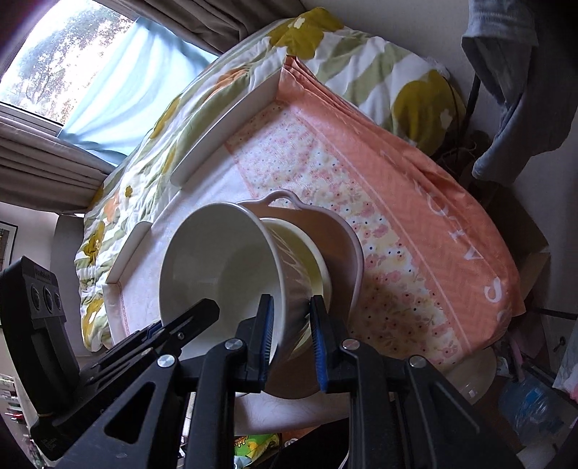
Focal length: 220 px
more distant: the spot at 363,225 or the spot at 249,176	the spot at 249,176
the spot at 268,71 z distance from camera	0.525 metres
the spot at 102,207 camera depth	1.076 metres
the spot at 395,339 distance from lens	0.166 metres
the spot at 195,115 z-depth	0.564 metres
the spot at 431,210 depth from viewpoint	0.168 metres
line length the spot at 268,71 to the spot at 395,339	0.732 metres
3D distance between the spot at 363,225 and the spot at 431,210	0.067 metres
